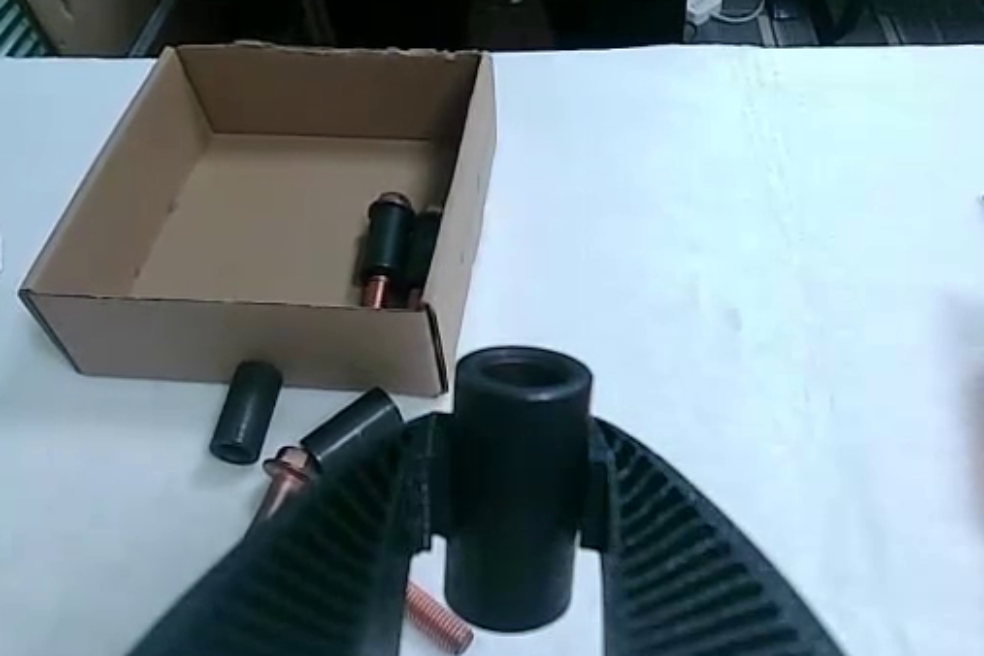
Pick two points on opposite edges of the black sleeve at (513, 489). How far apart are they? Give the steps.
Physical size ≈ 2.1 cm
Edges: (453, 485), (587, 494)
Apparent size = √((587 − 453)² + (494 − 485)²) = 134 px
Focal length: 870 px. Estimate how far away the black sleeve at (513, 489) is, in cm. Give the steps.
Depth = focal length × physical size / apparent size = 870 × 2.1 / 134 = 13.6 cm
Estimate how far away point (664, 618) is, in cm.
9.4
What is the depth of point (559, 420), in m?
0.128
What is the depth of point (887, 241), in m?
0.373
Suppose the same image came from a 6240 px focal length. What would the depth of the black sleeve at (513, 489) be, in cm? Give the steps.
Depth = focal length × physical size / apparent size = 6240 × 2.1 / 134 = 97.8 cm
